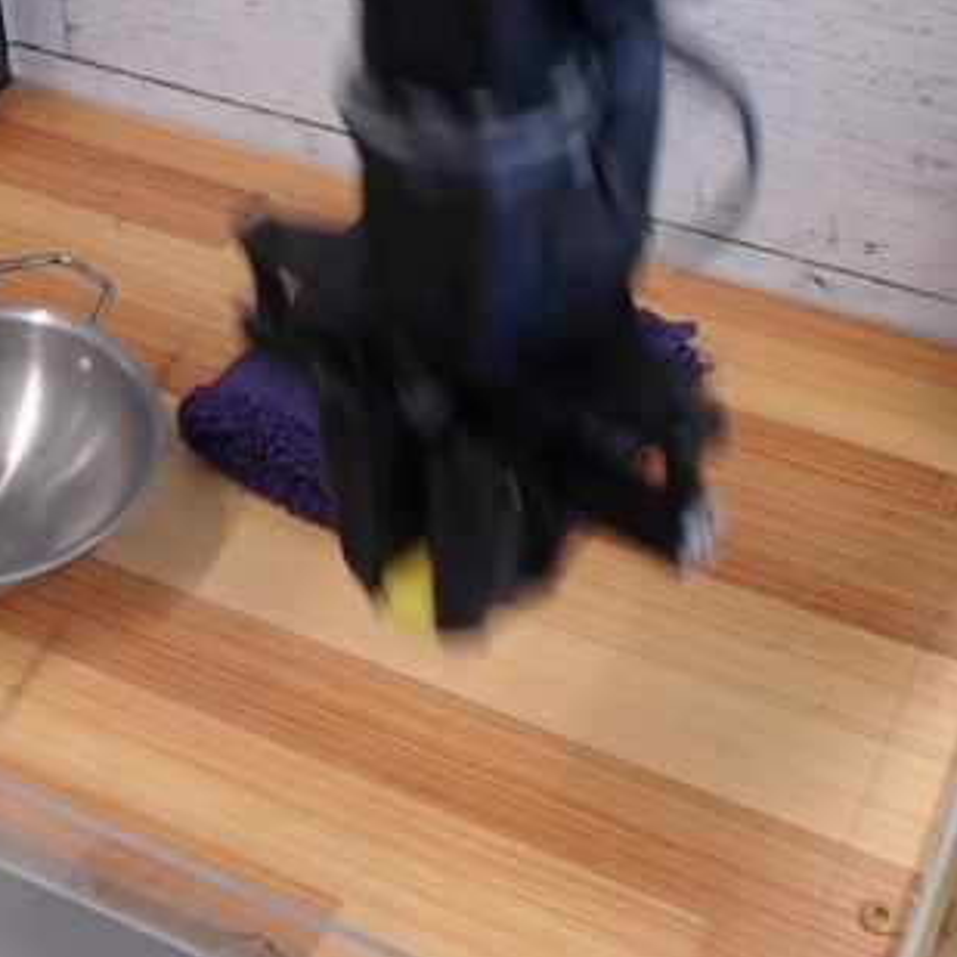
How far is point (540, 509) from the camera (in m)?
0.330
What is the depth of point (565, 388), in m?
0.305
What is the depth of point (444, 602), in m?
0.346
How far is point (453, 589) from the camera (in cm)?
34.2
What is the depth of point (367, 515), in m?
0.349
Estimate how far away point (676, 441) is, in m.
0.295
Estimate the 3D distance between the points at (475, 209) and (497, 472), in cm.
4.7
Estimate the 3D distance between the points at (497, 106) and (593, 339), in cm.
5.1
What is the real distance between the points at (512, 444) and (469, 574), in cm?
2.9
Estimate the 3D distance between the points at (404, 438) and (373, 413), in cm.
1.4
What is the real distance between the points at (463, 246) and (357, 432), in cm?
5.0
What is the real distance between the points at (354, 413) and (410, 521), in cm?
3.5
